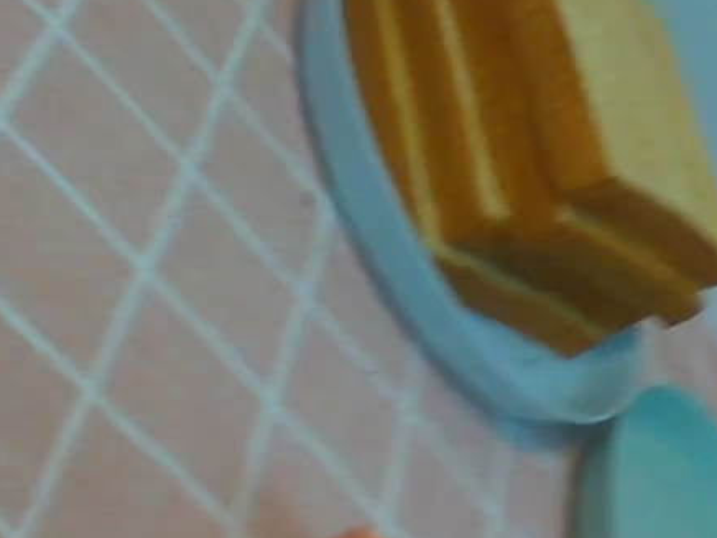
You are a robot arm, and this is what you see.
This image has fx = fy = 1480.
<question>What's the range from the camera to the spot at (x=328, y=198) (mm)?</question>
<answer>About 462 mm from the camera.</answer>
<question>Find the distance between the spot at (x=586, y=181) and the camera. Use mm.</question>
<answer>Its depth is about 414 mm.</answer>
<question>is the camera less than 800 mm away from the spot at (x=375, y=60)
Yes or no?</question>
<answer>Yes.</answer>
<question>Report the depth difference of the spot at (x=515, y=315) with respect to the spot at (x=55, y=522). Use mm.</question>
<answer>Close to 159 mm.</answer>
<question>Can you tell how far the spot at (x=451, y=132) is from the camera (mm)?</question>
<answer>Roughly 443 mm from the viewpoint.</answer>
<question>Distance of the spot at (x=41, y=443) from the lens (mm)?</question>
<answer>About 318 mm from the camera.</answer>
